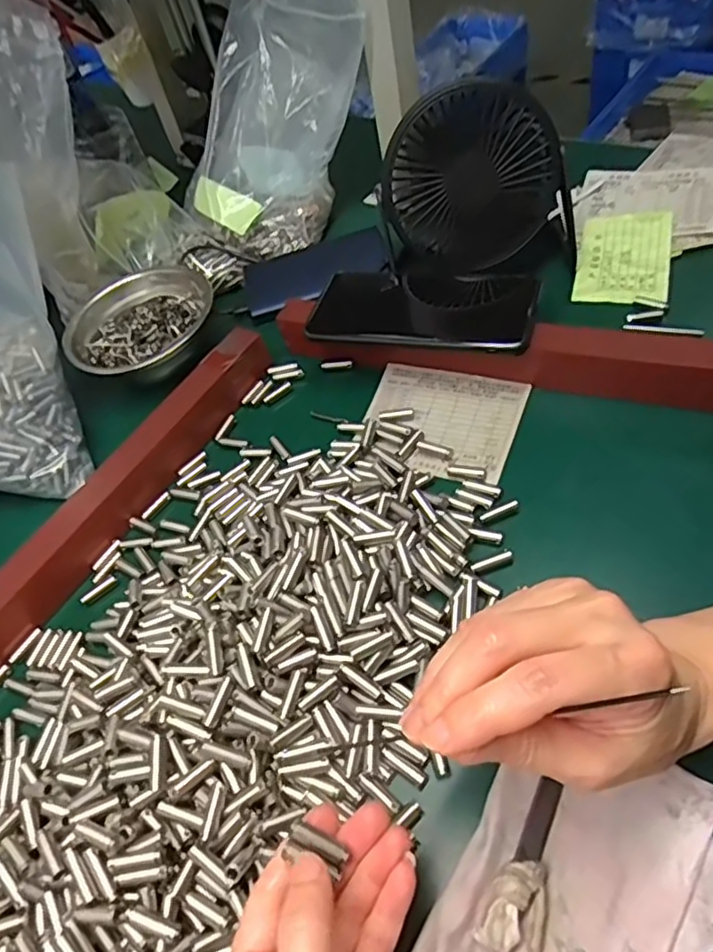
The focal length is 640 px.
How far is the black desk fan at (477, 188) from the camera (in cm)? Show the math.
Edge pixels: (477, 78), (477, 274)
Actual size ≈ 15.3 cm
Apparent size = 274 − 78 = 196 px
Distance = focal length × actual size ÷ apparent size = 640 × 15.3 ÷ 196 = 50.0 cm
